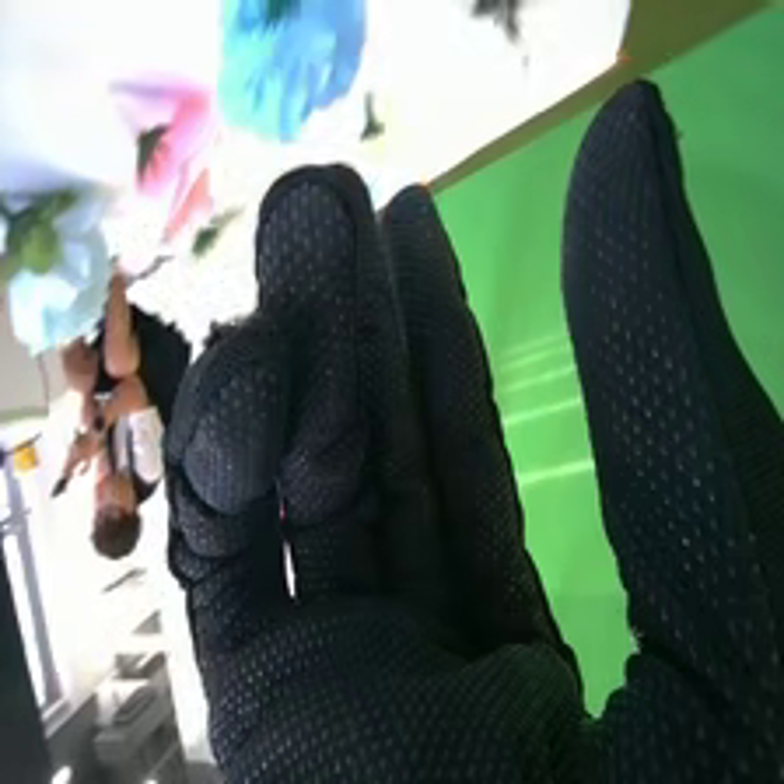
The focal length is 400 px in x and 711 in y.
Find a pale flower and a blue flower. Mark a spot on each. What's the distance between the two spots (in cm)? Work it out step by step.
Pale flower: pixel (61, 288), depth: about 16.6 cm
Blue flower: pixel (292, 68), depth: about 11.0 cm
Gap in the image plane: about 11.6 cm
Depth gap = 16.6 - 11.0 = 5.6 cm
Distance = sqrt(gap in the image plane^2 + depth gap^2) = sqrt(11.6^2 + 5.6^2) = 12.9 cm
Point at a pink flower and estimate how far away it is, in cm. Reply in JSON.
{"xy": [162, 148], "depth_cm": 14.4}
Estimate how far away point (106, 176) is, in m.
0.179
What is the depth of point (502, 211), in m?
1.168
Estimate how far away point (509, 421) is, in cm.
122.6
